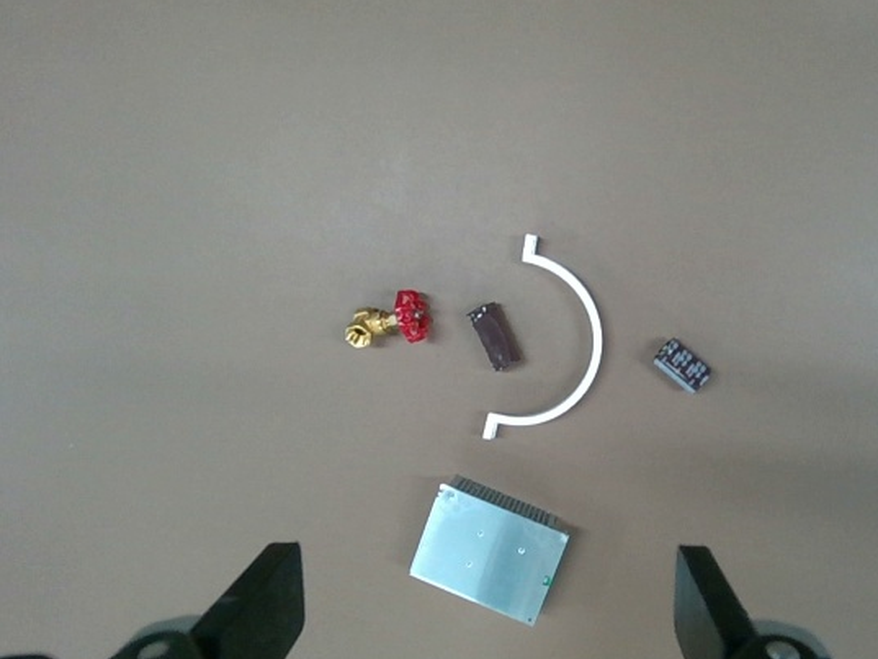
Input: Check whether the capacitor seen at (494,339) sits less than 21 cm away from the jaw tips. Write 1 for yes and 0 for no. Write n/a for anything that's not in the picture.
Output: 0
